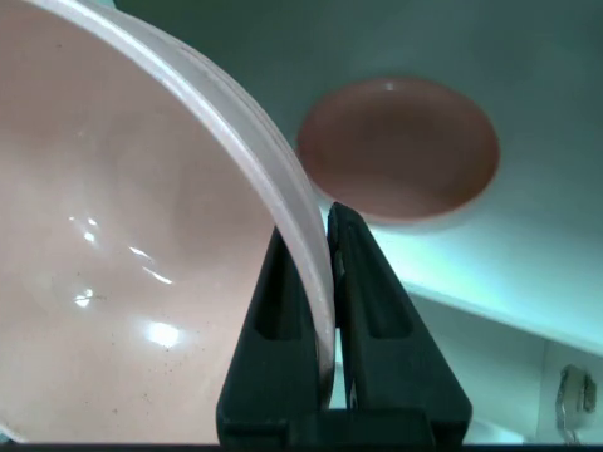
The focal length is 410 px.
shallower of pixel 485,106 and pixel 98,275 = pixel 98,275
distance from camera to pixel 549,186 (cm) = 32
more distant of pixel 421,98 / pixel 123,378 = pixel 421,98
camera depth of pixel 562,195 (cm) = 32
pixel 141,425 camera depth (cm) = 14
